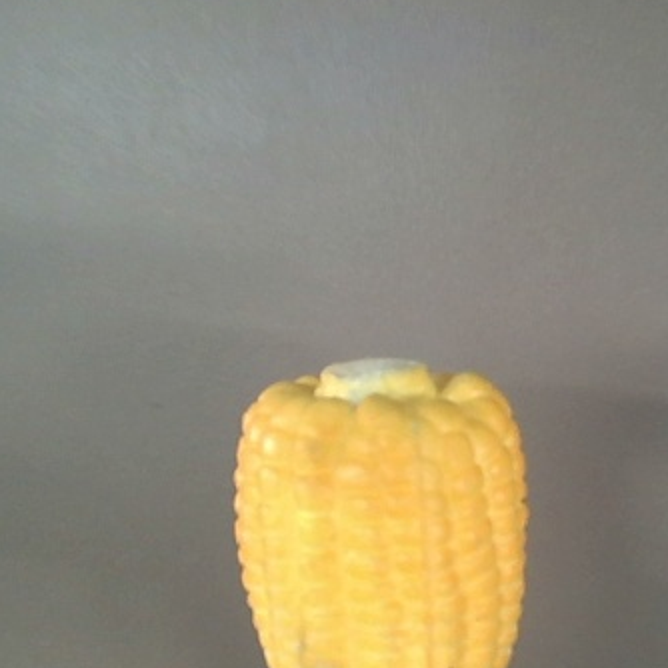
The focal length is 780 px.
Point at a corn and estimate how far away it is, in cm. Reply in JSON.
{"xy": [379, 477], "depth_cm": 11.6}
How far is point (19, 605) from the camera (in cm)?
28.3
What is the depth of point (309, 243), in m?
0.242
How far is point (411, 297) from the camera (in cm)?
24.2
